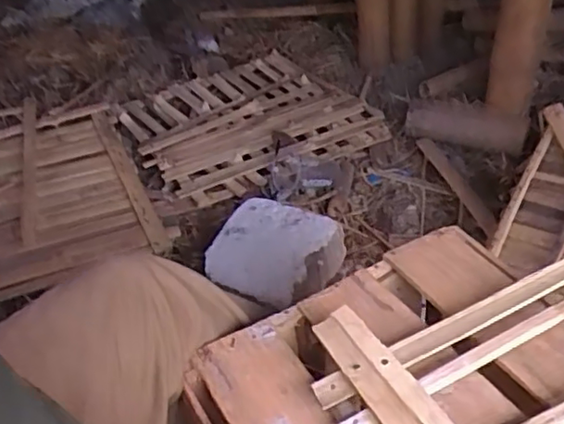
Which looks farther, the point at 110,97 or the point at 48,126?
the point at 110,97

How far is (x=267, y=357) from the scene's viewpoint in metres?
0.63

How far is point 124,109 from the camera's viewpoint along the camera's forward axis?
1.52 metres

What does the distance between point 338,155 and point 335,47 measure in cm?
52.6

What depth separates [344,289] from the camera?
26.82 inches

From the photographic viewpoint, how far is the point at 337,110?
1466 mm

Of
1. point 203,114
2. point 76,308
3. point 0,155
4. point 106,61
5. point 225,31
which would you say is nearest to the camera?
point 76,308

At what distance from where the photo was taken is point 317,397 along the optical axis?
578 mm

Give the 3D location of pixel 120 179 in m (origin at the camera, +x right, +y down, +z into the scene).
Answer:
(-0.301, -0.061, 1.211)

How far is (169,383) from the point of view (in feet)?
1.95

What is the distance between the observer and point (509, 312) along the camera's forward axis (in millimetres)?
616

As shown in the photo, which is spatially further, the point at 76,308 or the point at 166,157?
the point at 166,157

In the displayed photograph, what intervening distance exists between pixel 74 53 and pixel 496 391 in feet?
4.75

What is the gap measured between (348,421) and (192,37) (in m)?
1.47

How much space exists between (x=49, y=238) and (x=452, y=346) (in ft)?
2.52

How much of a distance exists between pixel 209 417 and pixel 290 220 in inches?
20.40

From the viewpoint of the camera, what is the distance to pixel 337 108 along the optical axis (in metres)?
1.47

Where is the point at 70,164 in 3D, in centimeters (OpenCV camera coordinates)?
(-40.3, -9.0, 123.7)

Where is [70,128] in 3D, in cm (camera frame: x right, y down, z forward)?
(-43.0, -17.0, 131.8)

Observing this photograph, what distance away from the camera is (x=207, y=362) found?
625 mm

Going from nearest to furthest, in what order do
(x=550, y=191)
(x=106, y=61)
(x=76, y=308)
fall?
(x=76, y=308) → (x=550, y=191) → (x=106, y=61)

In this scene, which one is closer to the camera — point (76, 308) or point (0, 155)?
point (76, 308)

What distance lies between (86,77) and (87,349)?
119.6cm
